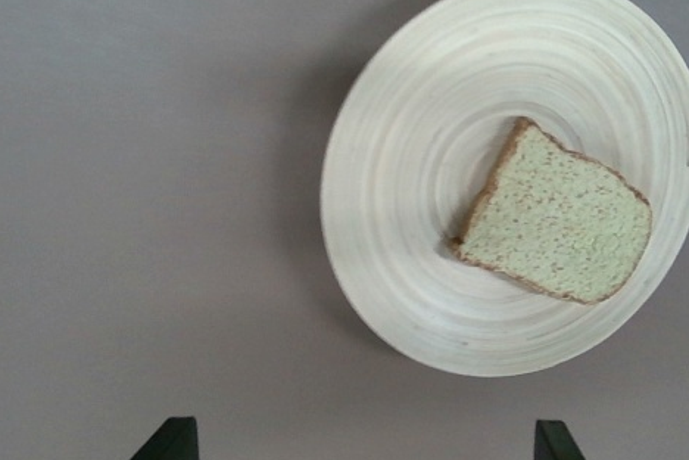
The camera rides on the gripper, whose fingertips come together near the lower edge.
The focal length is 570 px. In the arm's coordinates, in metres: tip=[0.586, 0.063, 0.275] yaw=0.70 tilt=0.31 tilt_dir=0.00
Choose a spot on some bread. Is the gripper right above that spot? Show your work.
Bread: at (555, 220)
Spot straight below the gripper: (295, 219)
Offset right in the image ≈ 0.197 m
Offset up in the image ≈ -0.010 m
Image right, in the arm's axes = (cos(yaw), sin(yaw)) = (cos(0.70), sin(0.70)) = (0.765, 0.644)
Image up, in the arm's axes = (-sin(yaw), cos(yaw)) = (-0.644, 0.765)
Move = offset right × image right + offset up × image up = 0.197 × (0.765, 0.644) + (-0.010) × (-0.644, 0.765) = (0.157, 0.119) m
New position = tip + move = (0.586, 0.063) + (0.157, 0.119) = (0.743, 0.182) m
Length of the move = √(0.157² + 0.119²) = 0.197 m
Lined up (within 0.02 m)? 0.197 ≥ 0.02, so no
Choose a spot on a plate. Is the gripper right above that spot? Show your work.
Plate: at (549, 47)
Spot straight below the gripper: (295, 219)
Offset right in the image ≈ 0.187 m
Offset up in the image ≈ 0.117 m
Image right, in the arm's axes = (cos(yaw), sin(yaw)) = (cos(0.70), sin(0.70)) = (0.765, 0.644)
Image up, in the arm's axes = (-sin(yaw), cos(yaw)) = (-0.644, 0.765)
Move = offset right × image right + offset up × image up = 0.187 × (0.765, 0.644) + 0.117 × (-0.644, 0.765) = (0.068, 0.210) m
New position = tip + move = (0.586, 0.063) + (0.068, 0.210) = (0.654, 0.273) m
Length of the move = √(0.068² + 0.210²) = 0.221 m
Lined up (within 0.02 m)? 0.221 ≥ 0.02, so no
